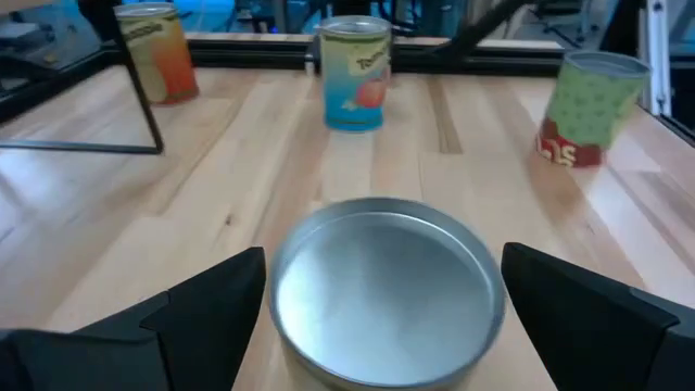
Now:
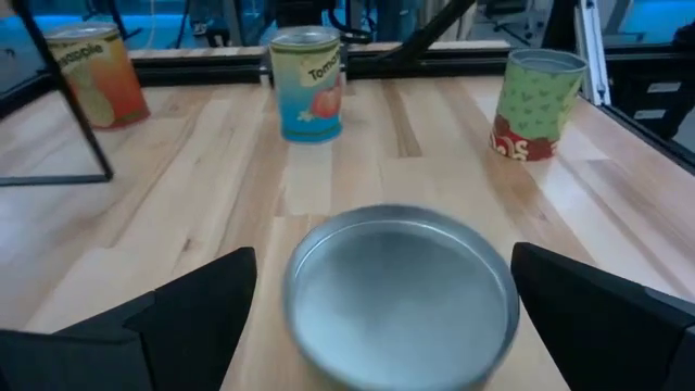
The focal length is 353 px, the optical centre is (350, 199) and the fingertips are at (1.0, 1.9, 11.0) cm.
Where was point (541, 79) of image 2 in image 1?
[598, 83]
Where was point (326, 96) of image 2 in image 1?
[371, 86]
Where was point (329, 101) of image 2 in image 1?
[374, 92]
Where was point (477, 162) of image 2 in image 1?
[519, 164]
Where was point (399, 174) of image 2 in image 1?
[438, 170]
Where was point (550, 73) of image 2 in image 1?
[608, 77]
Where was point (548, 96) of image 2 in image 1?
[604, 101]
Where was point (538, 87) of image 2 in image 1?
[593, 91]
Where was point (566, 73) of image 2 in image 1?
[626, 78]
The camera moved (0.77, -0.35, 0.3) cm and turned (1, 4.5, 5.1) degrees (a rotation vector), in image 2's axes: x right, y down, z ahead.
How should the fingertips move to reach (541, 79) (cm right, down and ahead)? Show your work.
In image 1: (598, 83)
Lens distortion: small
With the camera's turn undone = (598, 83) rotated by (-1, -4.5, -5.1) degrees = (547, 76)
Shift in x = 547 - 541 = 6 px, too small to triangulate
Estimated depth ≈ 29.1 cm
Right of the camera ≈ 15.9 cm
Down from the camera ≈ -10.0 cm
Offset = (right, down, depth) - fingertips = (15.9, -10.0, 29.1) - (1.0, 1.9, 11.0) = (14.9, -11.9, 18.1) cm
Between the fingers? no
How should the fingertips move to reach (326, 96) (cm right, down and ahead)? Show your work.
In image 1: (371, 86)
Lens distortion: small
With the camera's turn undone = (371, 86) rotated by (-1, -4.5, -5.1) degrees = (333, 93)
Shift in x = 333 - 326 = 7 px, too small to triangulate
Estimated depth ≈ 34.2 cm
Right of the camera = (x - centre x) × depth / focal length = (326 - 350) × 34.2 / 353 = -2.3 cm
Down from the camera = (y - centre y) × depth / focal length = (96 - 199) × 34.2 / 353 = -10.0 cm
Offset = (right, down, depth) - fingertips = (-2.3, -10.0, 34.2) - (1.0, 1.9, 11.0) = (-3.3, -11.9, 23.2) cm
Between the fingers? no
